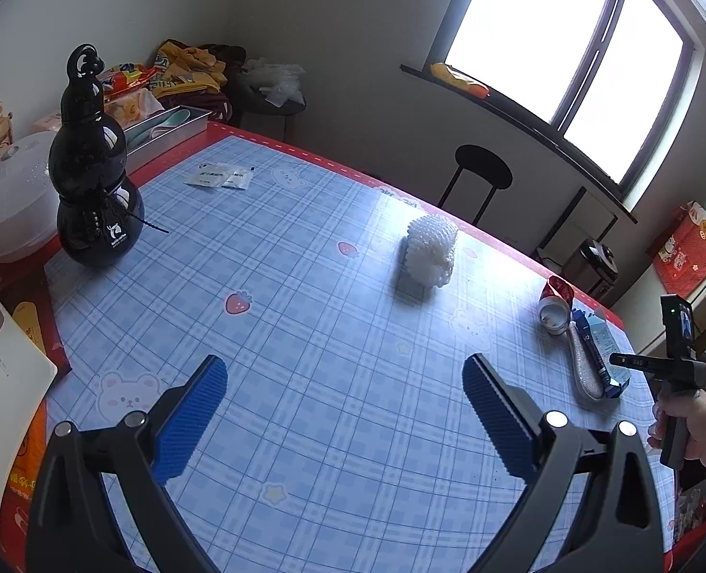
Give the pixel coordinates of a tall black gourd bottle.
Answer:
[94, 180]

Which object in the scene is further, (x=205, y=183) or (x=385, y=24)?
(x=385, y=24)

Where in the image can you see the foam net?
(430, 252)

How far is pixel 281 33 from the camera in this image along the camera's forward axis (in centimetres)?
81.0

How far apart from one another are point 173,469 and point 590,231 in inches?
72.09

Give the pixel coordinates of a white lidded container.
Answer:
[10, 208]

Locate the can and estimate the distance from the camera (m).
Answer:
(554, 299), 0.373 m

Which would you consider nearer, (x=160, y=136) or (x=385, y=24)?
(x=160, y=136)

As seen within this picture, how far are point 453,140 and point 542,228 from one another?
26.79 inches

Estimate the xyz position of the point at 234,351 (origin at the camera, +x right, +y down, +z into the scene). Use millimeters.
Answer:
(-102, 57, 237)

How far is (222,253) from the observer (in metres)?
0.302

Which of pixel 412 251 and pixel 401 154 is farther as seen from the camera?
pixel 401 154

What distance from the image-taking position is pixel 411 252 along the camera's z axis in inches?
13.82

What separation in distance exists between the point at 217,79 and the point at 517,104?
1.205m

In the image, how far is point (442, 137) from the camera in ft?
3.492

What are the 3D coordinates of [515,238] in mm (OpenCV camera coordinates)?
(846, -245, 1358)

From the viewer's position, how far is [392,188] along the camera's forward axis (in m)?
0.525

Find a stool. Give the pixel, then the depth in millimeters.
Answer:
[483,170], 975 millimeters

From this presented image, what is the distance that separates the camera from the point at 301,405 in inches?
8.90

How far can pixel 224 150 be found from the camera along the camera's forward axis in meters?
0.447

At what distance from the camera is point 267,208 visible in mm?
375

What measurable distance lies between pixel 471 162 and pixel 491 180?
10.3 centimetres
